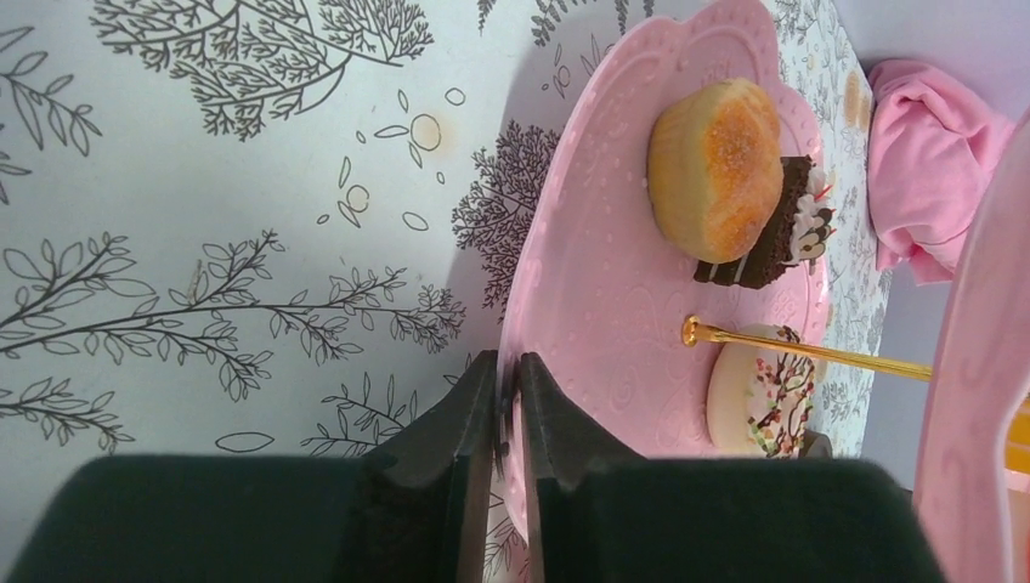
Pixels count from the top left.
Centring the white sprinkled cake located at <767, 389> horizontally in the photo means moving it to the left.
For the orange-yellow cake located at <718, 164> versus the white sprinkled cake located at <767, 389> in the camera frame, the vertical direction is up.
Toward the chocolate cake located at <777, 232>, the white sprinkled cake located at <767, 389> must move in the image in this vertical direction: up.
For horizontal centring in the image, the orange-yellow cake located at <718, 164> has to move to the left.
